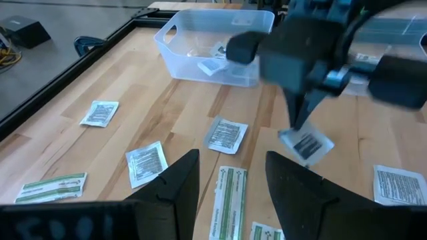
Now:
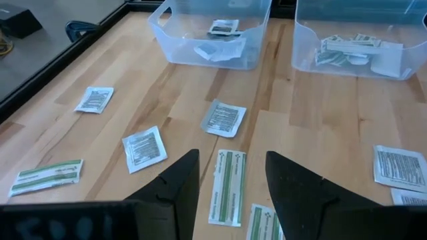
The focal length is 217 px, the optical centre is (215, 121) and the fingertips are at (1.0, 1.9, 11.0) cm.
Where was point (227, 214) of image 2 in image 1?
[227, 232]
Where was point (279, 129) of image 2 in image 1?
[280, 146]
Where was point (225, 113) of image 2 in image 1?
[227, 130]
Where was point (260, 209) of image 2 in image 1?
[260, 227]
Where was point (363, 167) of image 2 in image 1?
[363, 186]
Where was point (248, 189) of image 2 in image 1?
[249, 207]
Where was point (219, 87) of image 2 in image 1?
[222, 103]
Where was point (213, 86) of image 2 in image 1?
[215, 102]
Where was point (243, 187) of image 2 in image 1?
[244, 204]
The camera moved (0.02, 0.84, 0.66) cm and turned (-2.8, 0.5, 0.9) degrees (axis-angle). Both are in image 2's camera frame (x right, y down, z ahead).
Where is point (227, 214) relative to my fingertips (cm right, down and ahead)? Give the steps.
In image 1: (227, 232)
Lens distortion: small
Without the rotation = (227, 232) rotated by (2.8, -0.5, -0.9) degrees = (226, 219)
Parallax in y = 219 − 214 = 5 px, too small to triangulate
Depth by eye ≈ 22.9 cm
Right of the camera = (x − centre x) × depth ÷ focal length = (227 − 215) × 22.9 ÷ 217 = 1.3 cm
Down from the camera = (y − centre y) × depth ÷ focal length = (214 − 121) × 22.9 ÷ 217 = 9.8 cm
Offset = (right, down, depth) − fingertips = (1.3, 9.8, 22.9) − (1.0, 1.9, 11.0) = (0.3, 7.9, 11.9) cm
Between the fingers? no
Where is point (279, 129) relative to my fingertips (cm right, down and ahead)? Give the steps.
In image 1: (280, 146)
Lens distortion: small
Without the rotation = (280, 146) rotated by (2.8, -0.5, -0.9) degrees = (278, 134)
Parallax in y = 134 − 129 = 5 px, too small to triangulate
Depth by eye ≈ 29.2 cm
Right of the camera = (x − centre x) × depth ÷ focal length = (279 − 215) × 29.2 ÷ 217 = 8.6 cm
Down from the camera = (y − centre y) × depth ÷ focal length = (129 − 121) × 29.2 ÷ 217 = 1.1 cm
Offset = (right, down, depth) − fingertips = (8.6, 1.1, 29.2) − (1.0, 1.9, 11.0) = (7.6, -0.8, 18.2) cm
Between the fingers? no
